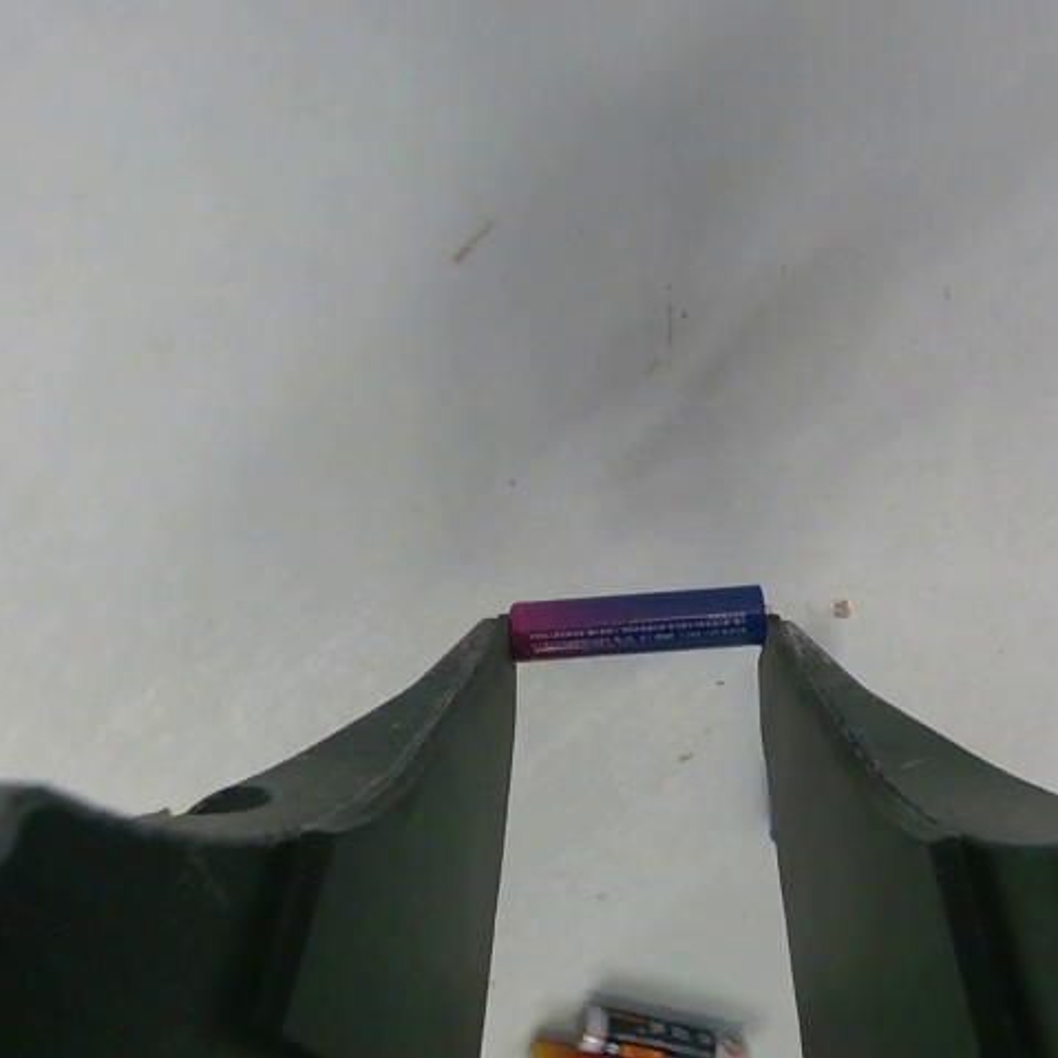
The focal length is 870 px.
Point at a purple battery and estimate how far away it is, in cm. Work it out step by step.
Location: (683, 619)
Endpoints: (512, 632), (765, 613)
Size in pixels = sqrt((765 - 512)**2 + (632 - 613)**2) = 254 px
True size ~ 4.2 cm
Depth = focal length * true size / size in pixels = 870 * 4.2 / 254 = 14.4 cm
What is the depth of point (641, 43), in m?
0.149
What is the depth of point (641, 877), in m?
0.199
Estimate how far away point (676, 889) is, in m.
0.201
